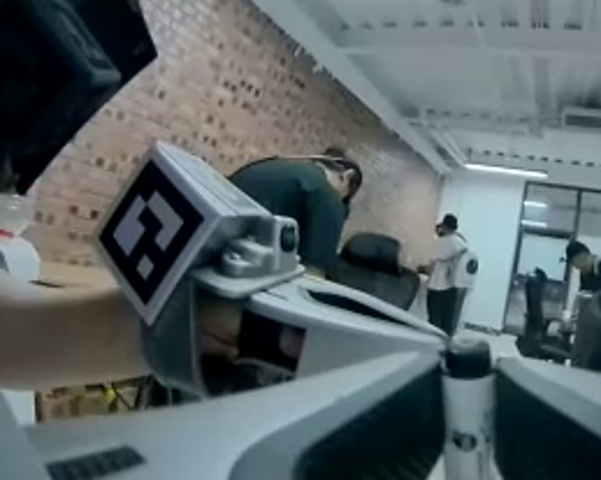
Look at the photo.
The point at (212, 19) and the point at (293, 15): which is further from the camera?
The point at (293, 15)
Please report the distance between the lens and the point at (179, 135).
216 cm
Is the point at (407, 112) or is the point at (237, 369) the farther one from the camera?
The point at (407, 112)
